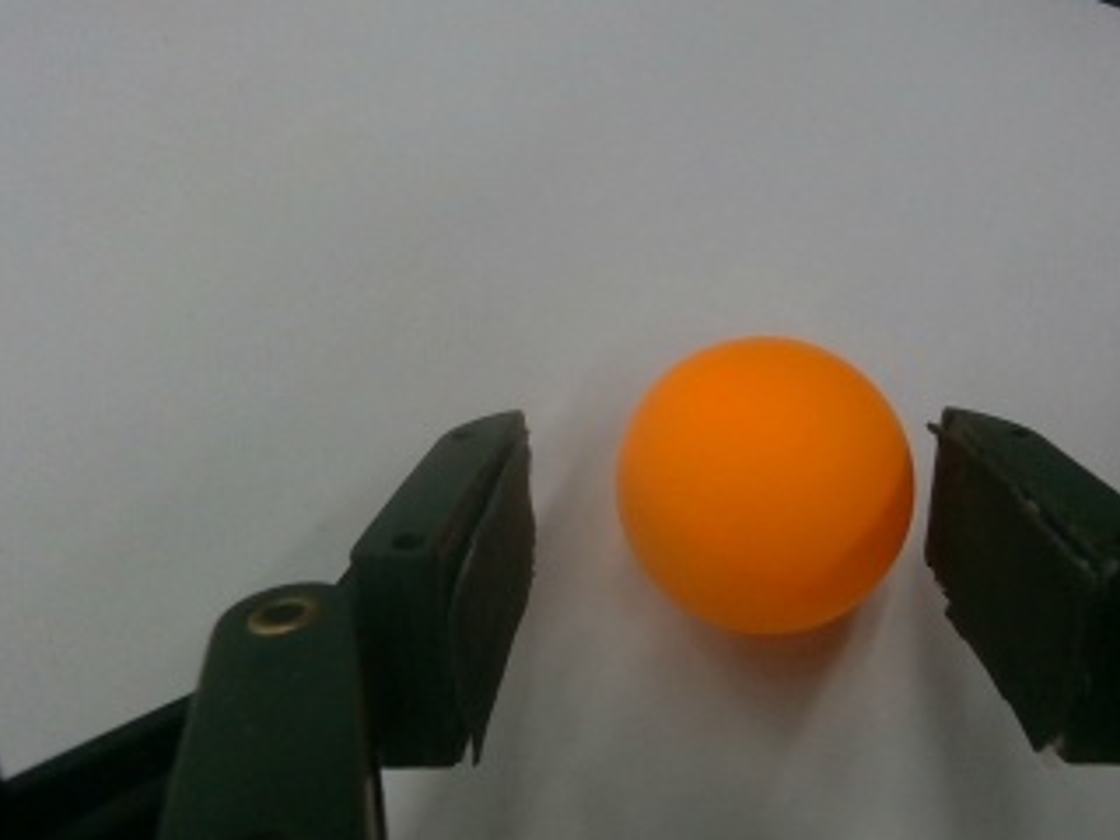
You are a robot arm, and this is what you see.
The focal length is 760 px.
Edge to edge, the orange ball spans 37 mm.
